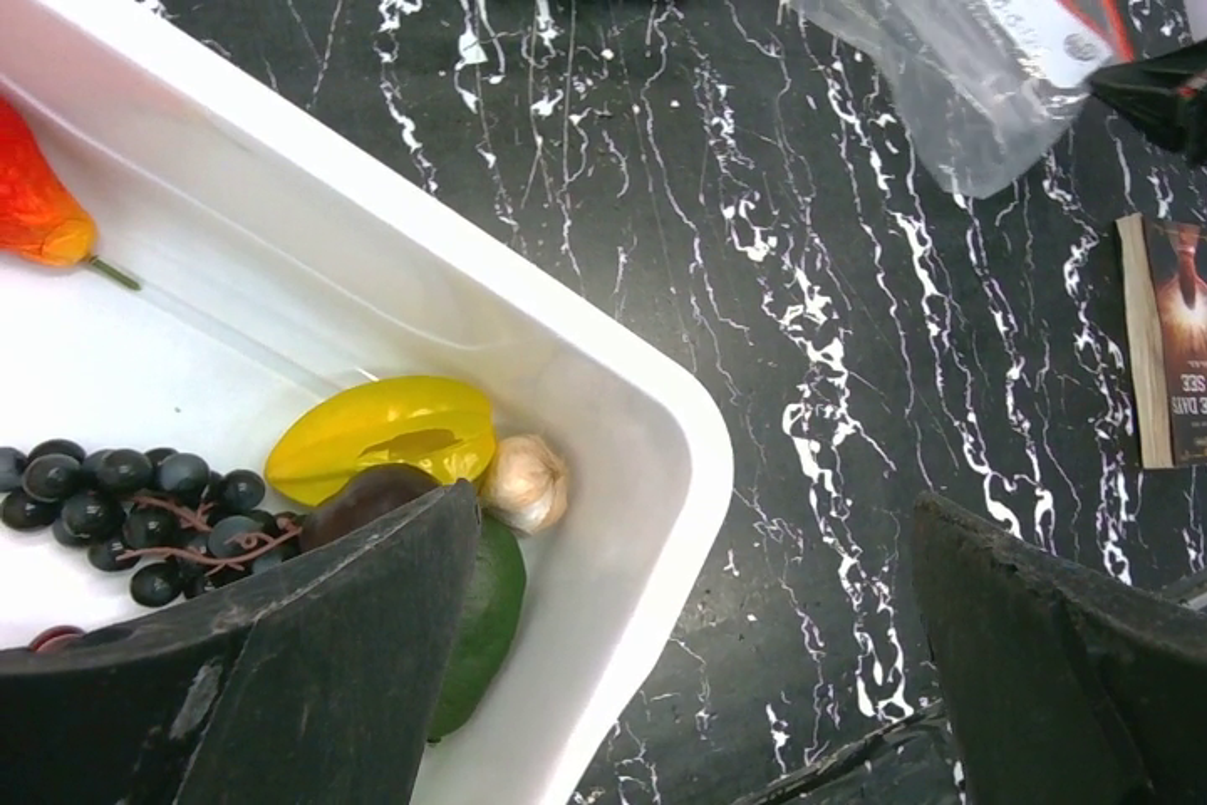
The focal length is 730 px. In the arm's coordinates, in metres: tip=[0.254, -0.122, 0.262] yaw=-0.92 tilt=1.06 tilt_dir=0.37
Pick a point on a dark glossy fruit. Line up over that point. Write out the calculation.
Dark glossy fruit: at (51, 482)
Going straight down, the gripper lands at: (499, 498)
Gap right in the image ≈ -0.168 m
Gap up in the image ≈ 0.005 m
Image right, in the arm's axes = (cos(yaw), sin(yaw)) = (cos(-0.92), sin(-0.92)) = (0.606, -0.796)
Image up, in the arm's axes = (-sin(yaw), cos(yaw)) = (0.796, 0.606)
Move = gap right × image right + gap up × image up = -0.168 × (0.606, -0.796) + 0.005 × (0.796, 0.606) = (-0.098, 0.137) m
New position = tip + move = (0.254, -0.122) + (-0.098, 0.137) = (0.156, 0.015) m
Length of the move = √((-0.098)² + 0.137²) = 0.168 m
Lined up to begin with (within 0.02 m)? 0.168 ≥ 0.02, so no
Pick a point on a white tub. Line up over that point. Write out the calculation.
White tub: at (322, 277)
Going straight down, the gripper lands at: (499, 498)
Gap right in the image ≈ -0.079 m
Gap up in the image ≈ 0.094 m
Image right, in the arm's axes = (cos(yaw), sin(yaw)) = (cos(-0.92), sin(-0.92)) = (0.606, -0.796)
Image up, in the arm's axes = (-sin(yaw), cos(yaw)) = (0.796, 0.606)
Move = gap right × image right + gap up × image up = -0.079 × (0.606, -0.796) + 0.094 × (0.796, 0.606) = (0.027, 0.120) m
New position = tip + move = (0.254, -0.122) + (0.027, 0.120) = (0.281, -0.002) m
Length of the move = √(0.027² + 0.120²) = 0.123 m
Lined up to begin with (within 0.02 m)? 0.123 ≥ 0.02, so no
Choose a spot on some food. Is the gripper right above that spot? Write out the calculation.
Food: at (411, 420)
Going straight down, the gripper lands at: (499, 498)
Gap right in the image ≈ -0.041 m
Gap up in the image ≈ 0.034 m
Image right, in the arm's axes = (cos(yaw), sin(yaw)) = (cos(-0.92), sin(-0.92)) = (0.606, -0.796)
Image up, in the arm's axes = (-sin(yaw), cos(yaw)) = (0.796, 0.606)
Move = gap right × image right + gap up × image up = -0.041 × (0.606, -0.796) + 0.034 × (0.796, 0.606) = (0.002, 0.053) m
New position = tip + move = (0.254, -0.122) + (0.002, 0.053) = (0.256, -0.069) m
Length of the move = √(0.002² + 0.053²) = 0.053 m
Lined up (within 0.02 m)? 0.053 ≥ 0.02, so no
